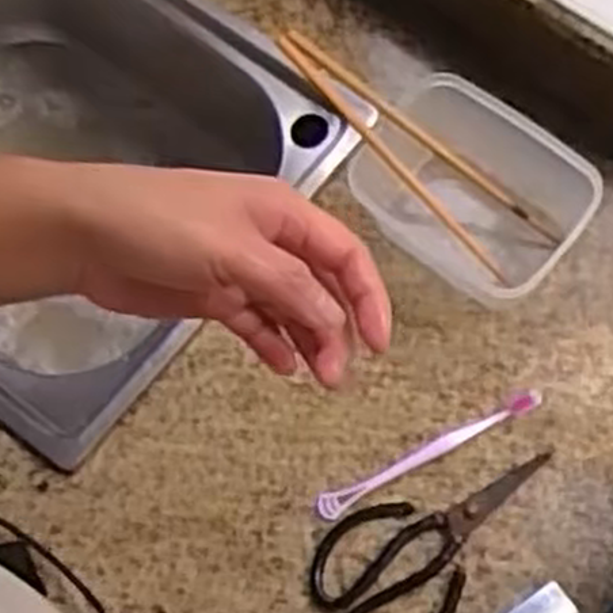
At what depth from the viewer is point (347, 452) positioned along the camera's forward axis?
2.484 ft

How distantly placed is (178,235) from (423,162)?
0.39 meters

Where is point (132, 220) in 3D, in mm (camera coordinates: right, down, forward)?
(-68, -32, 444)

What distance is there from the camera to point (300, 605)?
720mm

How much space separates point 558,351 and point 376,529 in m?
0.18

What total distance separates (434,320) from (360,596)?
20.8 centimetres

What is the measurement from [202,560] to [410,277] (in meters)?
0.25

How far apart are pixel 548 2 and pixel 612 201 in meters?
0.15

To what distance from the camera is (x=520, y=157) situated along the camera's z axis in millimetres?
799

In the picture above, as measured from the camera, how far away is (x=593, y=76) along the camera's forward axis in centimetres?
78.1

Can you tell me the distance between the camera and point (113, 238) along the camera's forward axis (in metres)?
0.45

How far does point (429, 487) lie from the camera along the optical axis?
2.410 ft

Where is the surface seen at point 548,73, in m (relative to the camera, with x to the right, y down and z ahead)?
(0.178, -0.169, 0.804)

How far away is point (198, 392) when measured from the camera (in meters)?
0.79

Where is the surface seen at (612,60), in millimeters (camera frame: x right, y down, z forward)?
(215, -171, 766)

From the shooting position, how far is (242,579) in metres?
0.73

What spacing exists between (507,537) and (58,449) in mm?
325

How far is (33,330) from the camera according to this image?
3.358 ft
